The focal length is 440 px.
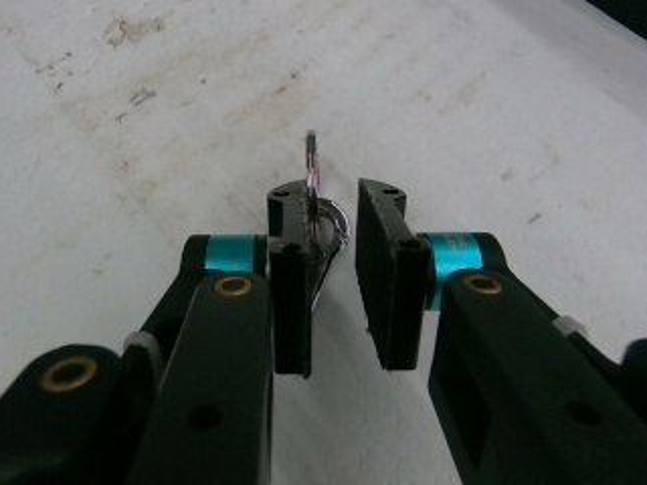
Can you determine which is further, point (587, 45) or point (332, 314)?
point (587, 45)

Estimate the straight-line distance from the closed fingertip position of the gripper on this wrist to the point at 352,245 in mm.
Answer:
10

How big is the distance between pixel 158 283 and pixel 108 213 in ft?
0.094

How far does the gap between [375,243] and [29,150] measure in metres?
0.117

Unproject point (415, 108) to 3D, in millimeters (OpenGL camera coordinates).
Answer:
(29, 42, -140)

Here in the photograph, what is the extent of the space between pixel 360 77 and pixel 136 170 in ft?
0.255

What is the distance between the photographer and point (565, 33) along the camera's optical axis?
0.151 metres

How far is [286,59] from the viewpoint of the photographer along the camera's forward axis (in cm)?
14.7

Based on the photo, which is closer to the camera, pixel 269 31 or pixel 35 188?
pixel 35 188

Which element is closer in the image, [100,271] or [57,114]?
[100,271]

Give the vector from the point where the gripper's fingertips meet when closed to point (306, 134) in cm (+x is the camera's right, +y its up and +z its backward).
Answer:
(-0.7, 4.2, -2.2)

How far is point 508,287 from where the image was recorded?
7.5 cm

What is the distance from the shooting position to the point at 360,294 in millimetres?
113

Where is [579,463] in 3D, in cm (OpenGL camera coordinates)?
(2.6, -2.3, -4.6)

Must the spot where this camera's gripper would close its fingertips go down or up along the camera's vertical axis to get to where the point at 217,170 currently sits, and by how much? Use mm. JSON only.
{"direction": "up", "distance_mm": 30}

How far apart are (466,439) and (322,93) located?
11.0 centimetres

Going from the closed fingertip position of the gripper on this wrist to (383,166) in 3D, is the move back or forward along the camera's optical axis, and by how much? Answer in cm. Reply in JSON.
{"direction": "forward", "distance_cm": 1.9}

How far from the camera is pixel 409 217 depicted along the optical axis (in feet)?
0.414

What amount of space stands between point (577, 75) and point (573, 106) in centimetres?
1.2

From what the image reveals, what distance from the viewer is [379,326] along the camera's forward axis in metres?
0.090

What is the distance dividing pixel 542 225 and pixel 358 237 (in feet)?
0.181

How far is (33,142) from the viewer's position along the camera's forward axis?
13.6 centimetres

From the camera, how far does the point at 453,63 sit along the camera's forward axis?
5.76 inches

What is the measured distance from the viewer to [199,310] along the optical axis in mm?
67

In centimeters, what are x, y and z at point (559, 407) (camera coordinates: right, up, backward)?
(2.7, -1.9, -5.3)
